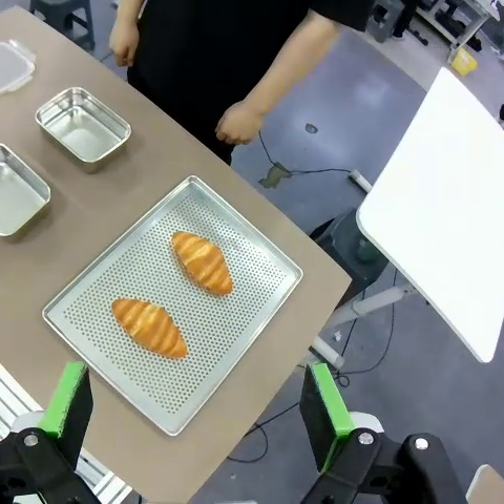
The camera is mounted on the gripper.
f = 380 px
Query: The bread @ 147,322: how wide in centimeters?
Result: 6.9
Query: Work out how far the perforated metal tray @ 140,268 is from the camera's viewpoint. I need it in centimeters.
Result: 68.1
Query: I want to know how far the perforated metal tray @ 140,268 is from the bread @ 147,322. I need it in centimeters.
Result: 11.9
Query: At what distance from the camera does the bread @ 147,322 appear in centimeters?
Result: 60.2
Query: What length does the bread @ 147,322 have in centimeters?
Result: 12.7
